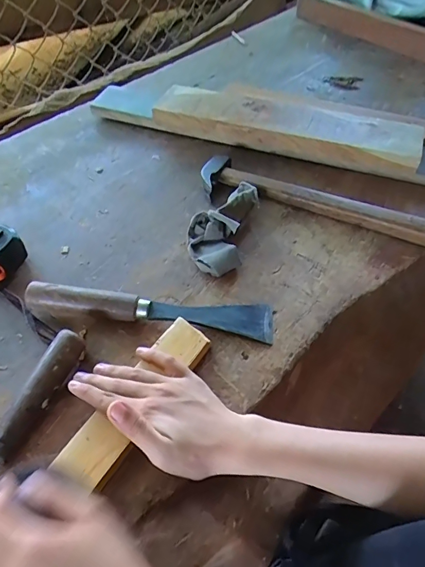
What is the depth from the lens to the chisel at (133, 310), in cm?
44.4
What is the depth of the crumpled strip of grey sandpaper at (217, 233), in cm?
52.0
